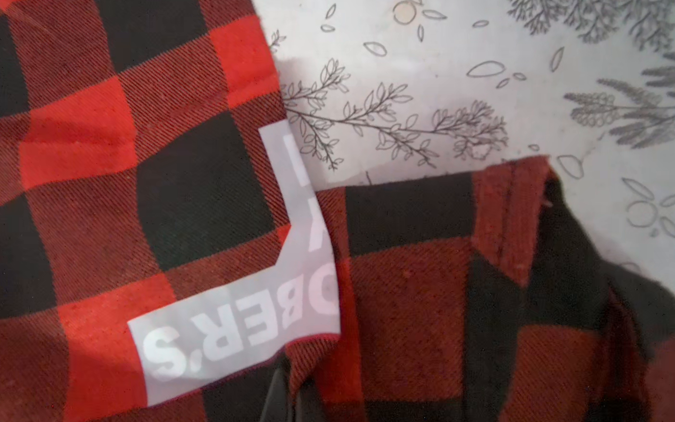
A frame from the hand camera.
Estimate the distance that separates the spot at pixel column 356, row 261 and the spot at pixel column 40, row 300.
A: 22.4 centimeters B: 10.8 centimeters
B
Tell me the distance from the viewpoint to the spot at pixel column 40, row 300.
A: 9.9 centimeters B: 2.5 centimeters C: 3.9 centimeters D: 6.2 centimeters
A
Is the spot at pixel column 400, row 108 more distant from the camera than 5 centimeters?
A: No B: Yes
B
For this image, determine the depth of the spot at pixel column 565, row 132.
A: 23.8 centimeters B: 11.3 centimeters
B
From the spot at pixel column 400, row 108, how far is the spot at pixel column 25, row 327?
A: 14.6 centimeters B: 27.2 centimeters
A
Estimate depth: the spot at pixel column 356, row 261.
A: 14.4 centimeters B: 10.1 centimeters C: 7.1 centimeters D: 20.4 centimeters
B
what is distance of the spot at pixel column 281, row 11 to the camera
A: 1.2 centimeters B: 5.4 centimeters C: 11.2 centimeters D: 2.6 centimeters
C
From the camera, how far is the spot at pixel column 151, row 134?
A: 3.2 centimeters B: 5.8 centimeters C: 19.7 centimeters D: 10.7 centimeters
D
